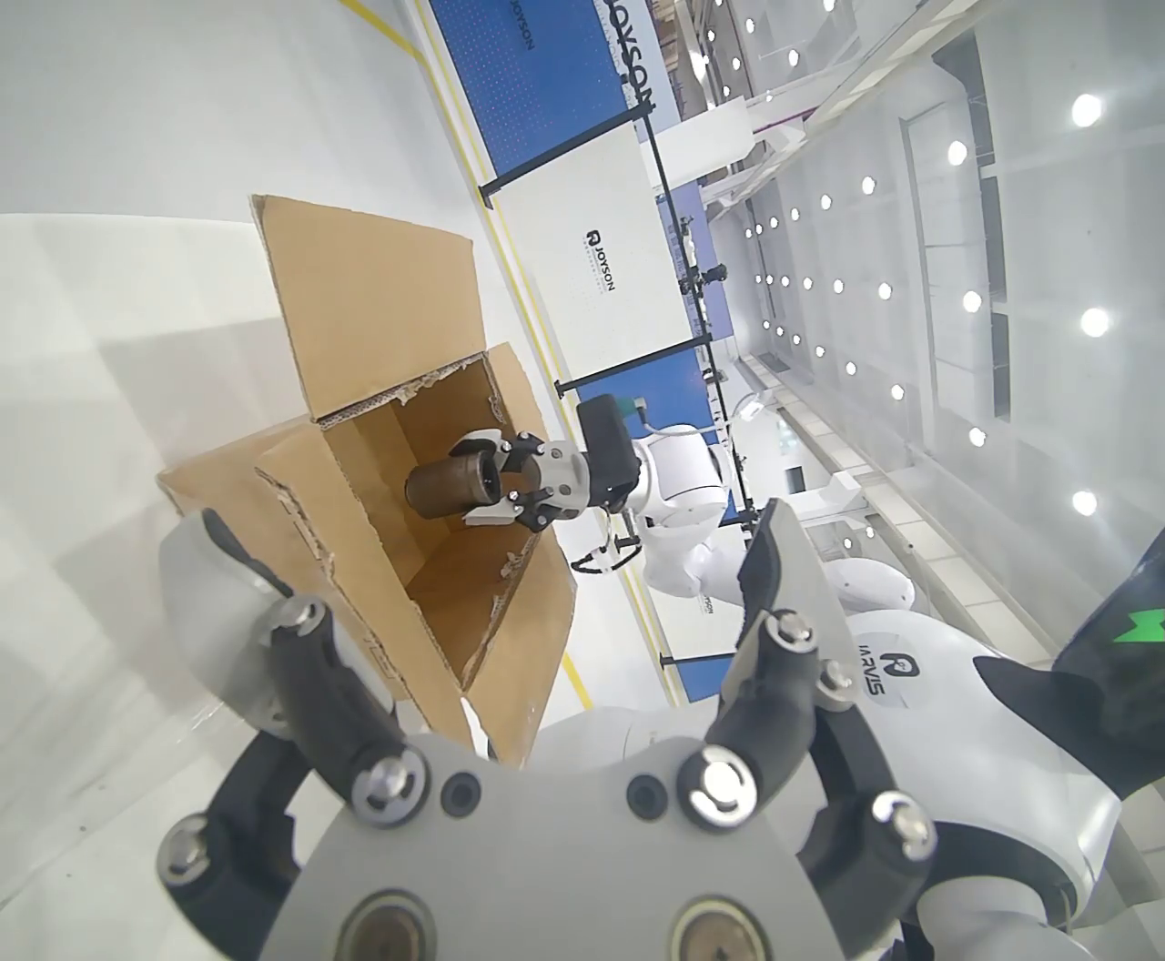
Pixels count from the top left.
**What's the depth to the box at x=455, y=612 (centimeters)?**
43.9 cm

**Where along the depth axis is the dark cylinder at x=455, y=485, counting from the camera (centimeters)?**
37.3 cm

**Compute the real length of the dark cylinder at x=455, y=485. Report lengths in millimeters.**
85 mm

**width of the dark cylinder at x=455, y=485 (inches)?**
1.9 in

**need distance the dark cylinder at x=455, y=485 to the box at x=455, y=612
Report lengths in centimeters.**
14.4 cm

